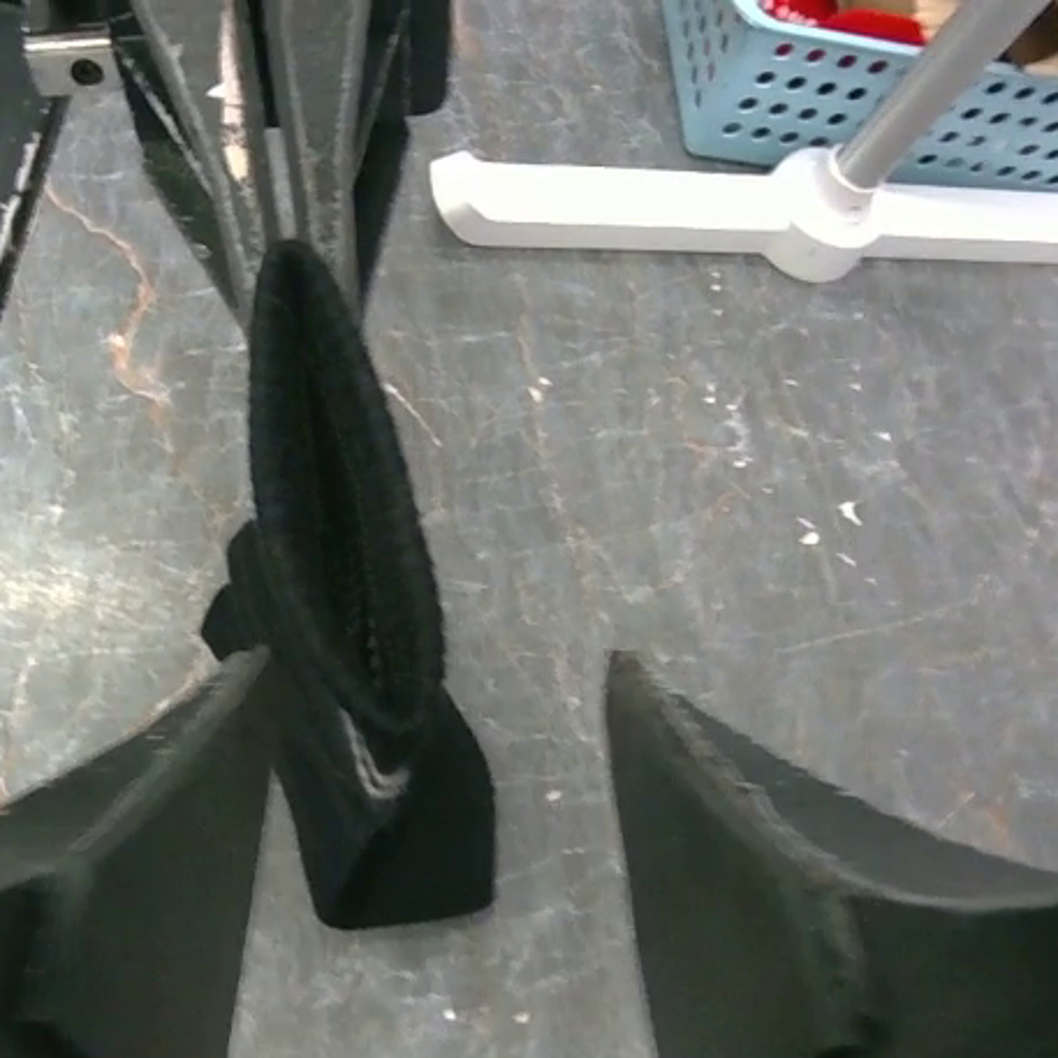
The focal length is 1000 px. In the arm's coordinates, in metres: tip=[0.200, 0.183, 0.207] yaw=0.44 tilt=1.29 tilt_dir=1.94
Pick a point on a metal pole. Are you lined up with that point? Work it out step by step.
Metal pole: pixel (957, 63)
Spot straight below the gripper: (303, 836)
Gap right in the image ~ 0.218 m
Gap up in the image ~ 0.277 m
Image right, in the arm's axes = (cos(yaw), sin(yaw)) = (cos(0.44), sin(0.44)) = (0.905, 0.426)
Image up, in the arm's axes = (-sin(yaw), cos(yaw)) = (-0.426, 0.905)
Move = gap right * image right + gap up * image up = 0.218 * (0.905, 0.426) + 0.277 * (-0.426, 0.905) = (0.079, 0.344) m
Target = tip + move = (0.200, 0.183) + (0.079, 0.344) = (0.279, 0.527) m
Length of the move = sqrt(0.079**2 + 0.344**2) = 0.353 m
Lined up (within 0.02 m)? 0.353 >= 0.02, so no
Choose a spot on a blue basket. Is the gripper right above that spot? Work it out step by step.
Blue basket: pixel (779, 82)
Spot straight below the gripper: (303, 836)
Gap right in the image ~ 0.181 m
Gap up in the image ~ 0.317 m
Image right, in the arm's axes = (cos(yaw), sin(yaw)) = (cos(0.44), sin(0.44)) = (0.905, 0.426)
Image up, in the arm's axes = (-sin(yaw), cos(yaw)) = (-0.426, 0.905)
Move = gap right * image right + gap up * image up = 0.181 * (0.905, 0.426) + 0.317 * (-0.426, 0.905) = (0.029, 0.364) m
Target = tip + move = (0.200, 0.183) + (0.029, 0.364) = (0.229, 0.547) m
Length of the move = sqrt(0.029**2 + 0.364**2) = 0.365 m
Lined up (within 0.02 m)? 0.365 >= 0.02, so no
